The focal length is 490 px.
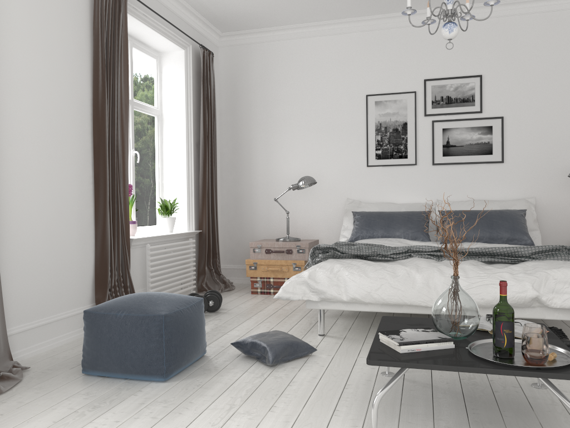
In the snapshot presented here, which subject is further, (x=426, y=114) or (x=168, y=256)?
(x=426, y=114)

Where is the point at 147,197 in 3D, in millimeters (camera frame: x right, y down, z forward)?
(-1431, -177, 5150)

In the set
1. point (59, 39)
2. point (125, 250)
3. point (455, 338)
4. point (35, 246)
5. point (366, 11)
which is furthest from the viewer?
point (366, 11)

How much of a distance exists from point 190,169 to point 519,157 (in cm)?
348

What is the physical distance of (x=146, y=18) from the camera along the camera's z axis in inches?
177

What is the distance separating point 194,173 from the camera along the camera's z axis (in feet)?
17.7

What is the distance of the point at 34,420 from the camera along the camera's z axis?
217cm

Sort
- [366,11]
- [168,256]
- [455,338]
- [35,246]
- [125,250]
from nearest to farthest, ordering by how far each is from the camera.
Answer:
[455,338], [35,246], [125,250], [168,256], [366,11]

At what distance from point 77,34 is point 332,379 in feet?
9.73

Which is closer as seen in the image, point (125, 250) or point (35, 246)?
point (35, 246)

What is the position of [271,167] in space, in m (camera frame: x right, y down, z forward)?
(-0.16, -0.56, 5.91)

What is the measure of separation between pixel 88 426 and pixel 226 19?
460 centimetres

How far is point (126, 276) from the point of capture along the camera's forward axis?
13.0 feet

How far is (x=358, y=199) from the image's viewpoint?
563 cm

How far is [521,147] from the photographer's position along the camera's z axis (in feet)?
16.9

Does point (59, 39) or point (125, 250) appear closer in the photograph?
point (59, 39)

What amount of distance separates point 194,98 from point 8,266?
299 cm

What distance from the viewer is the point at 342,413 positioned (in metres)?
2.21

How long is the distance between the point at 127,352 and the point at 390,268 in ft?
5.76

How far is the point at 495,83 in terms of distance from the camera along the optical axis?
522 centimetres

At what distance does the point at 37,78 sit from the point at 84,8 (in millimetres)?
791

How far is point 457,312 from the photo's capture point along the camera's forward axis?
2171 mm

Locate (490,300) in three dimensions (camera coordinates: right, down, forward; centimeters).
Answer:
(127, 53, 305)
